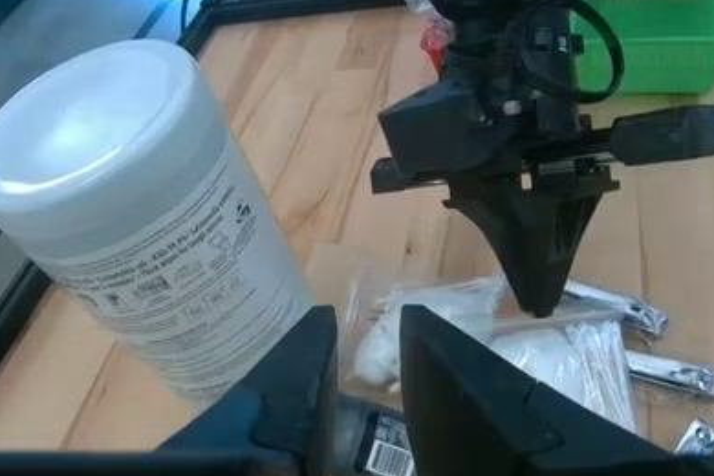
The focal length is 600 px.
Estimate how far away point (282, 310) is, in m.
0.309
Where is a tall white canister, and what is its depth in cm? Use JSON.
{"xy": [143, 215], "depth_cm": 22.5}
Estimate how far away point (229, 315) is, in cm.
28.0
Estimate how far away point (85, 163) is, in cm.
21.6
